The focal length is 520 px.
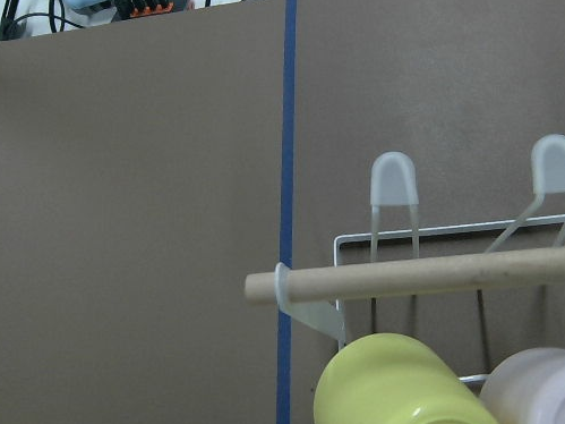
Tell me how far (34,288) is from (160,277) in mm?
114

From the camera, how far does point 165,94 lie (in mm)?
477

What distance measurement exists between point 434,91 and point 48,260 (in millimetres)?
349

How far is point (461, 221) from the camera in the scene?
0.370 metres

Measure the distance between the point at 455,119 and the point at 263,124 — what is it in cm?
15.6

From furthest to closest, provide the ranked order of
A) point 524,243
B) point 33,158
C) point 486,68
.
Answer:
point 33,158
point 486,68
point 524,243

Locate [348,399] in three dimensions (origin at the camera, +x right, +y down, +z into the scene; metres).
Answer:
(0.028, 0.081, 0.224)

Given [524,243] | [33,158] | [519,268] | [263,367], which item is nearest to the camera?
[519,268]

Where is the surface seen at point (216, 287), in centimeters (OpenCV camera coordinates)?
(-5.0, 5.8, 40.6)

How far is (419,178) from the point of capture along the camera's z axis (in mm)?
390

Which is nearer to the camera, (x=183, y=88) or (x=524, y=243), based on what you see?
(x=524, y=243)

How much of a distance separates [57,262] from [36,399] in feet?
0.357

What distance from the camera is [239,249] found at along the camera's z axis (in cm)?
41.1

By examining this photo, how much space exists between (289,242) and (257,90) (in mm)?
141

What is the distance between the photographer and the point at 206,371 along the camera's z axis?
387 millimetres

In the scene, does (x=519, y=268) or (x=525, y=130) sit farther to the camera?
(x=525, y=130)

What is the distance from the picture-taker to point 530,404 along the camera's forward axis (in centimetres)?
18.8

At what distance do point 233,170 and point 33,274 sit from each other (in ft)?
0.629

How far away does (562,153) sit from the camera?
212 mm

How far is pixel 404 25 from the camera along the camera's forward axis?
43.5 cm

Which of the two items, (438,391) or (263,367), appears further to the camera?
(263,367)

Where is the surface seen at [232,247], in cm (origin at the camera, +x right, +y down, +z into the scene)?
(-3.9, 2.8, 41.3)

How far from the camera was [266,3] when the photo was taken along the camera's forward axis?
0.480 meters
